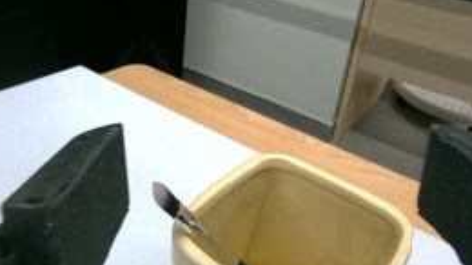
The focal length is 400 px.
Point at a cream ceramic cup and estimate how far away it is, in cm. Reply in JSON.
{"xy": [314, 235], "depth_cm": 20.7}
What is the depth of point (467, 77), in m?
1.215
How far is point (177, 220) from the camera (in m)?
0.154
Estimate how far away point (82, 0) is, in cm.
125.8
